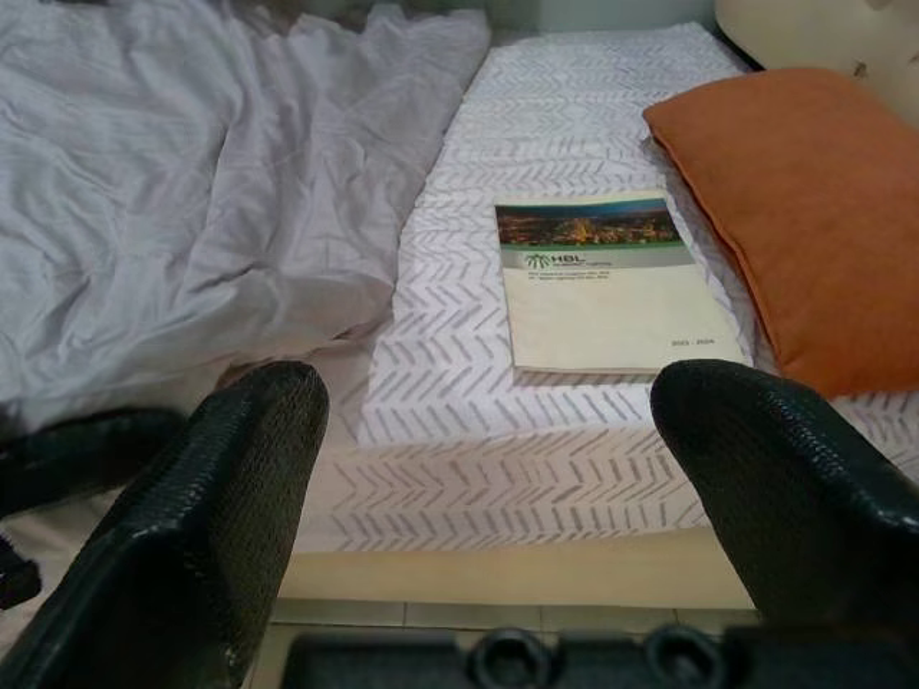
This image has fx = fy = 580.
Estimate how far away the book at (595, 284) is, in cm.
58.6
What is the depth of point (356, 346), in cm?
51.9
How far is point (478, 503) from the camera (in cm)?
52.9
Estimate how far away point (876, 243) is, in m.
0.451
